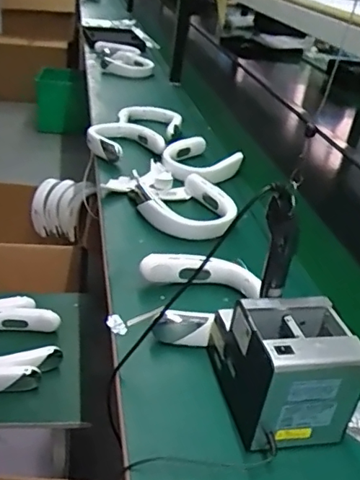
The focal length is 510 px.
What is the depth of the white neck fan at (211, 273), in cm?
91.2
